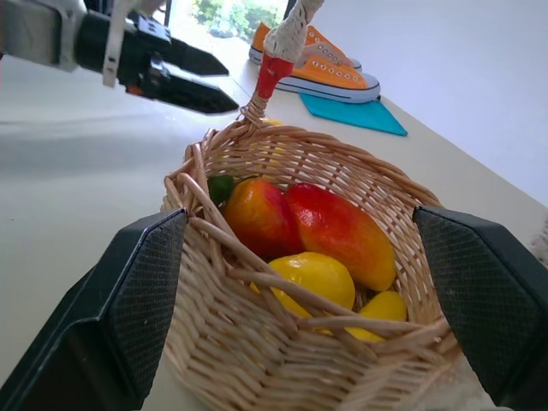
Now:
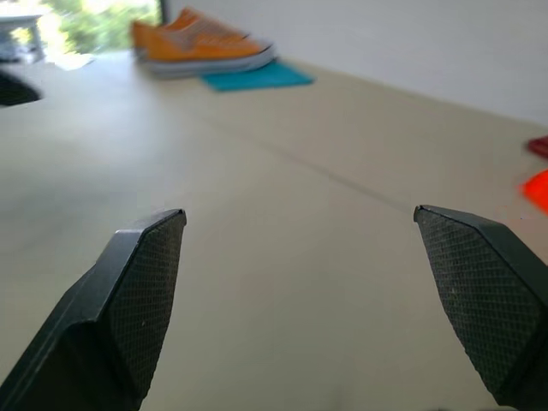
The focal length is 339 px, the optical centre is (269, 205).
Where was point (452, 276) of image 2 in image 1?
on the gripper
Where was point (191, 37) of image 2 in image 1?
[306, 55]
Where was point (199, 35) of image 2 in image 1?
[313, 56]
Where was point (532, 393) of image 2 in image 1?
on the gripper
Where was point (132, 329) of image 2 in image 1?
on the gripper
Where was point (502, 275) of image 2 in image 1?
on the gripper
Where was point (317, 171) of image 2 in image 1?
hidden
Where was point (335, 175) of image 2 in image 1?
hidden
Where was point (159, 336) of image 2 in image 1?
on the gripper
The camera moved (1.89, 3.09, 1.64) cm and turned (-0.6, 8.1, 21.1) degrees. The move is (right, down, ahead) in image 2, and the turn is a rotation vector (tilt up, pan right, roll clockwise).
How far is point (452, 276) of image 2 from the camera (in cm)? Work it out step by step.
Same point in image 1: it moves with the camera, so can't triangulate
Depth by eye ~ 8.2 cm
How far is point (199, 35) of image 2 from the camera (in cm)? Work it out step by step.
Same point in image 1: (313, 56)
Lens distortion: small
With the camera's turn undone = (313, 56) rotated by (0.6, -8.1, -21.1) degrees = (208, 54)
Shift in y = 54 - 35 = 19 px
Pixels from centre = 54 - 205 = -151 px
Depth = (focal length * move down - pixels from centre * move ahead) / shift = (339 * 3.09 - (-151) * 1.64) / 19 = (1047.51 - (-247.64)) / 19 = 1295.15 / 19 = 68.2 cm
